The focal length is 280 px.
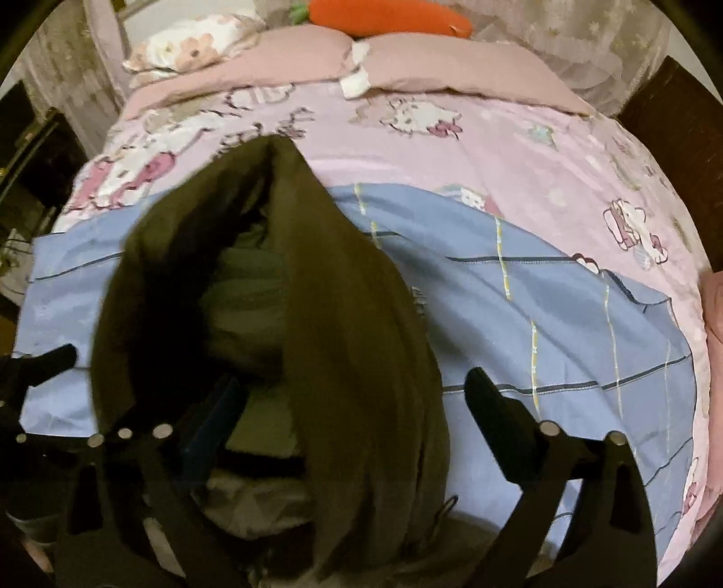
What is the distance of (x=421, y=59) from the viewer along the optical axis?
0.431m

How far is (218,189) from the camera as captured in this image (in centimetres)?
15.7

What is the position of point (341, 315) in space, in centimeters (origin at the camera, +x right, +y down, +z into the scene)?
(-0.7, 0.9, 12.6)

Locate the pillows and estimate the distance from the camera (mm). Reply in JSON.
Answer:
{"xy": [316, 59], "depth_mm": 459}

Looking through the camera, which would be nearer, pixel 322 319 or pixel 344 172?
pixel 322 319

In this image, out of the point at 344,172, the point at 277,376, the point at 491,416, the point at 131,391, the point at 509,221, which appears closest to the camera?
the point at 491,416

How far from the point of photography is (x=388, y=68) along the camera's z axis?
0.426 meters

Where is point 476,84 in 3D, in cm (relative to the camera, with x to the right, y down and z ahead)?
(26.2, -46.3, 44.3)

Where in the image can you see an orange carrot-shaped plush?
[384, 16]

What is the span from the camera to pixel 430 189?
31.9 cm

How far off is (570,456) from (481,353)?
194 millimetres

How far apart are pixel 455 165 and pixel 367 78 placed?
0.281m

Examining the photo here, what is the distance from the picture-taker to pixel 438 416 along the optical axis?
0.152m

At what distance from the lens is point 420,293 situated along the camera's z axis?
0.257 meters

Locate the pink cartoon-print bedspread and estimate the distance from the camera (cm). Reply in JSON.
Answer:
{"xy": [497, 149], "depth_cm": 37.3}

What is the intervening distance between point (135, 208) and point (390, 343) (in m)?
0.423

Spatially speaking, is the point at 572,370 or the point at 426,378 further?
the point at 572,370

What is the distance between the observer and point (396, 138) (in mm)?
374

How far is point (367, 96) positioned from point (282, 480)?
0.585 m

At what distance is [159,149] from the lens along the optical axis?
1.250 feet
